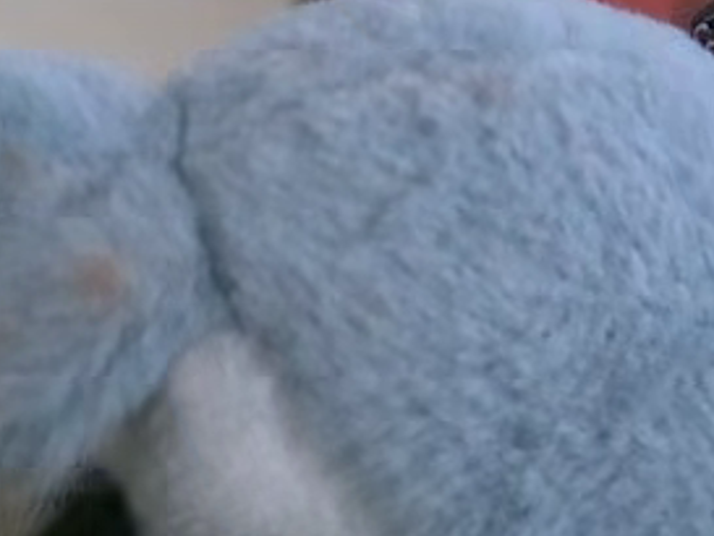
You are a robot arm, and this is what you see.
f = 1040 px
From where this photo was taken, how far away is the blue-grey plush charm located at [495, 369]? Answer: 72 millimetres
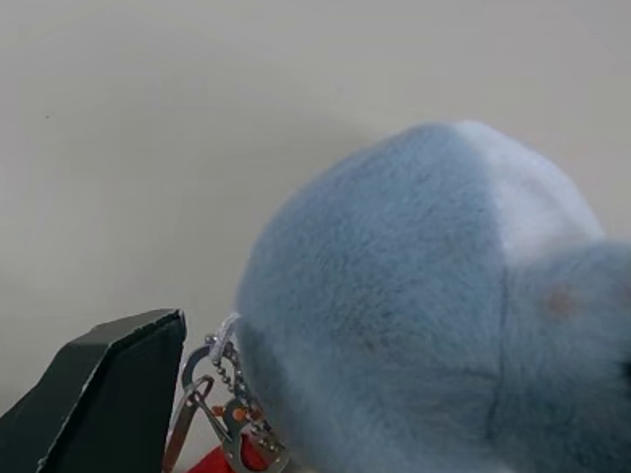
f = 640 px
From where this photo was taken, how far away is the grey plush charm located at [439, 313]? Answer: 87 millimetres
